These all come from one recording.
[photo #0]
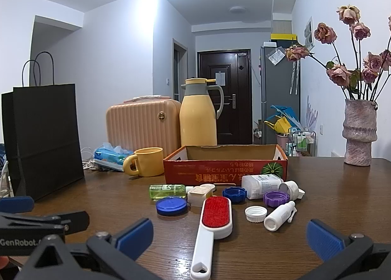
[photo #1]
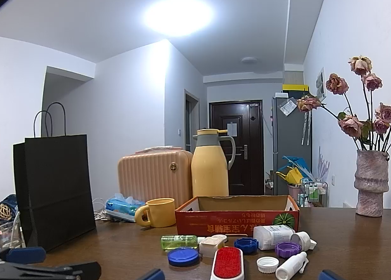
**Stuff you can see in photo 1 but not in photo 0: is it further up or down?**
up

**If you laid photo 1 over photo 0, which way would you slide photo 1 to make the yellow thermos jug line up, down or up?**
up

